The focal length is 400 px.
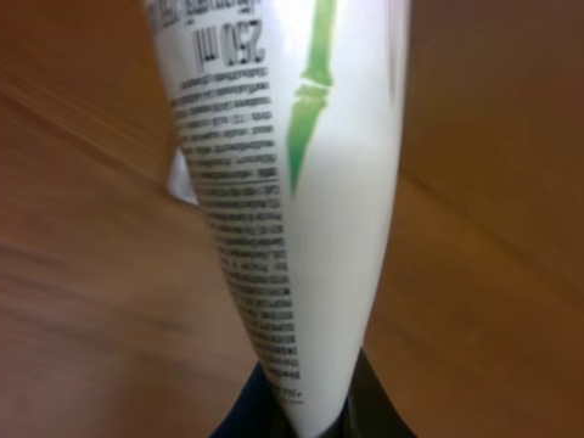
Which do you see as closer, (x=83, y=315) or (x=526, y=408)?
(x=83, y=315)

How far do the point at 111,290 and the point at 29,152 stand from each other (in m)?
0.128

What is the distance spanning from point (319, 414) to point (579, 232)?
467mm

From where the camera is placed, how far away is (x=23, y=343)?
28.4 cm

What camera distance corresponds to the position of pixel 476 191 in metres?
0.426

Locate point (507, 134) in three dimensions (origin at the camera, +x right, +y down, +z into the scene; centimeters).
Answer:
(20.1, -7.9, 35.3)

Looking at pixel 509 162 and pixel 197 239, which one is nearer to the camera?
pixel 197 239

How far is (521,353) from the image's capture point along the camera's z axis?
0.428 m

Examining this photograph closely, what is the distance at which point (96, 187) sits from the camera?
1.086 feet

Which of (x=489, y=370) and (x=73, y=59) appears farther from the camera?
(x=489, y=370)

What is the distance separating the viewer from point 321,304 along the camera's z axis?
0.060 metres

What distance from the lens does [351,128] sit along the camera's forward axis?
5.6 cm

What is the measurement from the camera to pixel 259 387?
2.72 inches

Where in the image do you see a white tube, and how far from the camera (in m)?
(296,219), 0.056 m

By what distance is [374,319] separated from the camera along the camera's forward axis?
1.246ft

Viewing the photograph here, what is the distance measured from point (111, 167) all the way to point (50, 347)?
5.72 inches

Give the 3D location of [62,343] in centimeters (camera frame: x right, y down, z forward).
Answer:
(-16.3, 8.9, 29.1)

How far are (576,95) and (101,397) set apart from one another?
426 millimetres
